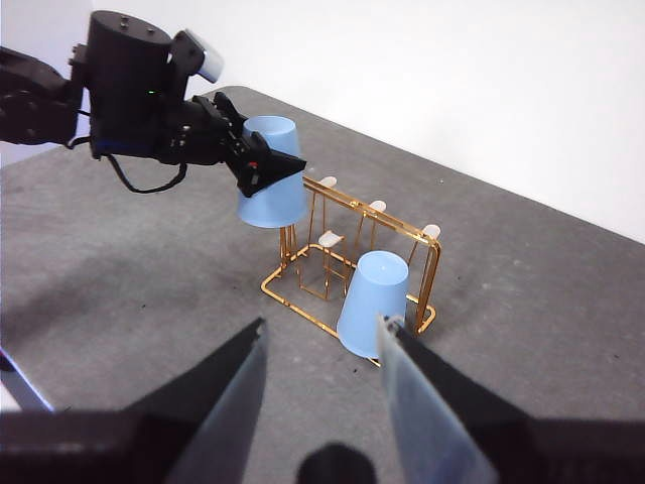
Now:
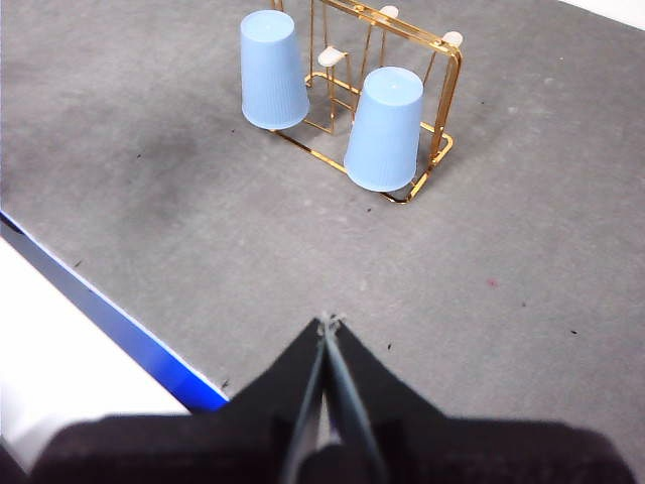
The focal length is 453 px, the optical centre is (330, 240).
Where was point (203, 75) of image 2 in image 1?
[213, 237]
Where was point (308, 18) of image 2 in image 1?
[310, 196]
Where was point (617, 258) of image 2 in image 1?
hidden
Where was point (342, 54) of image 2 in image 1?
[338, 238]
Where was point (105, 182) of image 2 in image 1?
[107, 328]
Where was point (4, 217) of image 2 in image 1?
[4, 356]
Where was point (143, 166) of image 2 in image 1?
[146, 316]
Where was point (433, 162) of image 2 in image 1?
[419, 332]
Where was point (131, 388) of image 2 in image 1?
out of view
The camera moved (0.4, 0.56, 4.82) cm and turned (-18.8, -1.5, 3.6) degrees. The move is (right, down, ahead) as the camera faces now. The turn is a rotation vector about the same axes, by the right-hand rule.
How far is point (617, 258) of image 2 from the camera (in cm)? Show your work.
In image 1: hidden, so can't triangulate
Estimated depth ~ 49.6 cm
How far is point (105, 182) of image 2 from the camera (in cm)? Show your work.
In image 1: (107, 328)
Lens distortion: small
Corrected for the turn = (107, 328) rotated by (18.8, 1.5, -3.6) degrees = (126, 191)
Disparity in x = 126 - 105 = 21 px
Pixels from centre = 126 - 330 = -204 px
Depth = (focal length * move right - pixels from centre * move ahead) / disparity = (453 * 0.4 - (-204) * 4.82) / 21 = (181.2 - (-983.28)) / 21 = 1164.48 / 21 = 55.5 cm
